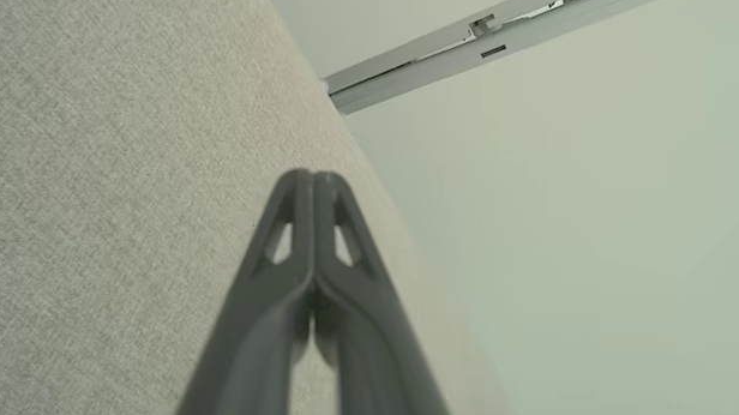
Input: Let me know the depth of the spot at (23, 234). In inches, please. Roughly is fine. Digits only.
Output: 7
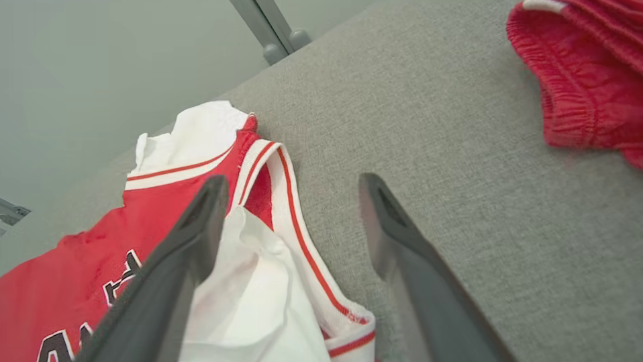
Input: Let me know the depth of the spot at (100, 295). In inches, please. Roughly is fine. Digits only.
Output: 10
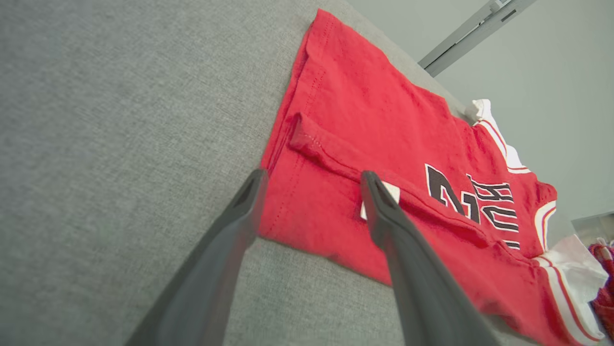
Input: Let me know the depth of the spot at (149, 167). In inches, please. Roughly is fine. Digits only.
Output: 5
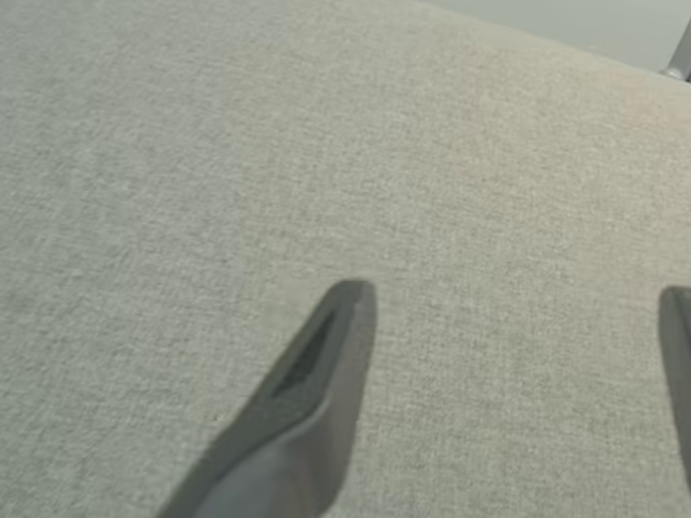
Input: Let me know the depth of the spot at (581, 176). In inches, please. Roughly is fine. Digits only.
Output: 13
